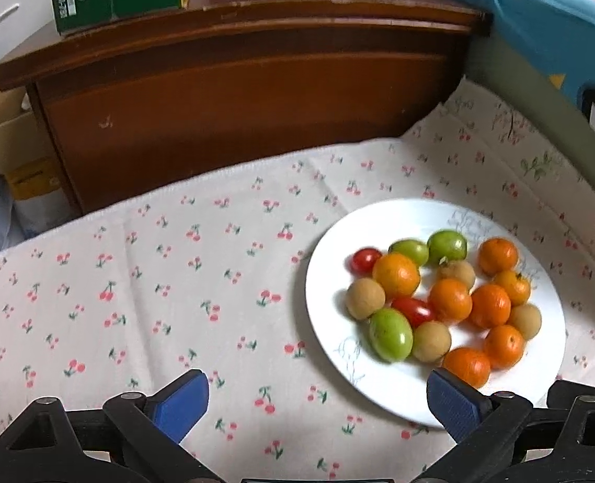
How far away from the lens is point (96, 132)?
1.112 ft

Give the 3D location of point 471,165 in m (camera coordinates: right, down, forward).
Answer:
(0.178, -0.081, 0.370)

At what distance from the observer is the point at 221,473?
19.2cm

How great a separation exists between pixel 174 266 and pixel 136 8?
0.719 feet

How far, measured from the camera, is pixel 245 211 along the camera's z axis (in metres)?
0.340

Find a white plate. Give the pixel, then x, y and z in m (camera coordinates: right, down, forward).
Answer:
(542, 364), at (0.174, 0.084, 0.227)

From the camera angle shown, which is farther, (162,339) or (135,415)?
(162,339)

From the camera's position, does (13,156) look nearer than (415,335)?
No

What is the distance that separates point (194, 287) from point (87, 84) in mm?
216

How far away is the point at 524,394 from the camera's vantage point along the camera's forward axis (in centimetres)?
21.2

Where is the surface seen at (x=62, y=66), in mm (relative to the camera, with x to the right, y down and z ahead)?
(-204, -157, 270)

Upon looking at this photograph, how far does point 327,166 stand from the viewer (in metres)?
0.384

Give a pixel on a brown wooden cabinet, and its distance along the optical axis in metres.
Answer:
[240, 92], 0.358 metres

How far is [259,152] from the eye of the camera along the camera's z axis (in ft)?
1.359

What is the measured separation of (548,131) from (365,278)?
0.765 feet

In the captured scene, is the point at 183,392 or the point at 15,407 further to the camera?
the point at 15,407

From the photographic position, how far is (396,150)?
409 millimetres

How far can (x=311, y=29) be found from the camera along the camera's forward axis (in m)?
0.325

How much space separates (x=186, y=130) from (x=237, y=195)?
91mm
